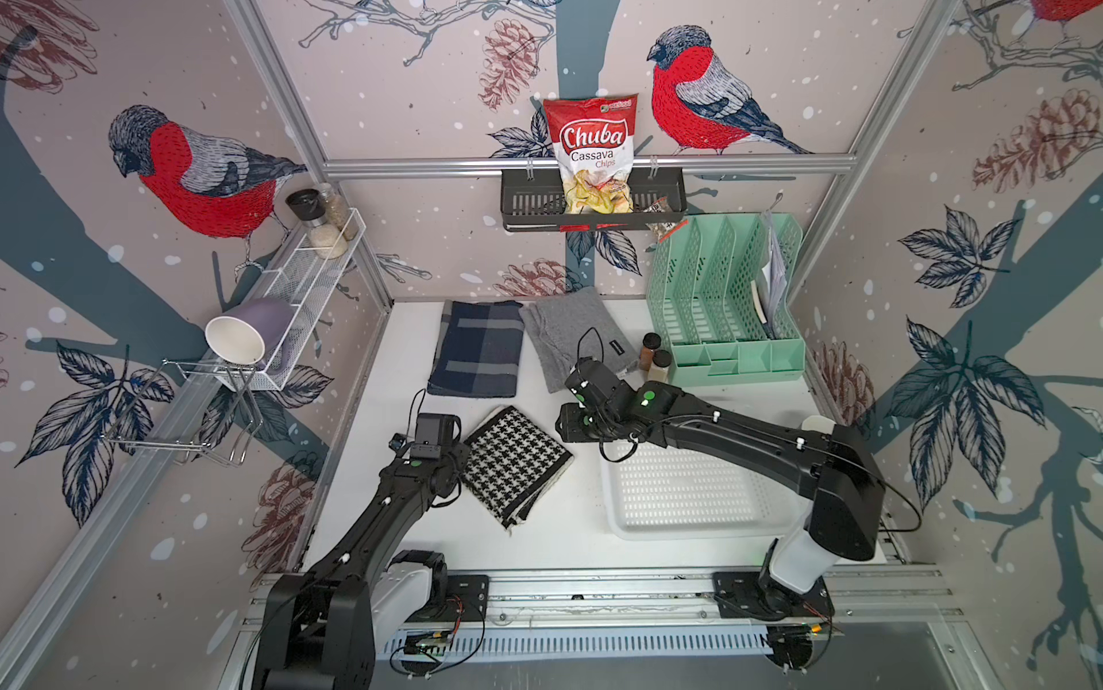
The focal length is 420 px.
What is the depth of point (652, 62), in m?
0.83
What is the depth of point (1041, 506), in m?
0.61
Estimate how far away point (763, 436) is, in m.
0.49
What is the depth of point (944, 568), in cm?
77.8
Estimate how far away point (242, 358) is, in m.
0.64
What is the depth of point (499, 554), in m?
0.82
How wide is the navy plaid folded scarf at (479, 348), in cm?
22.7
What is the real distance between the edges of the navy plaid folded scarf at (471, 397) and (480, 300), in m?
0.30
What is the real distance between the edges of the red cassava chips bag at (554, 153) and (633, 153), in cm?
16.2
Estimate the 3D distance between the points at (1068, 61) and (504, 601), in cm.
117.1
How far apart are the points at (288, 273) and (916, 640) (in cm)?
131.2
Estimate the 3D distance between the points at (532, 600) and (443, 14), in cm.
108.0
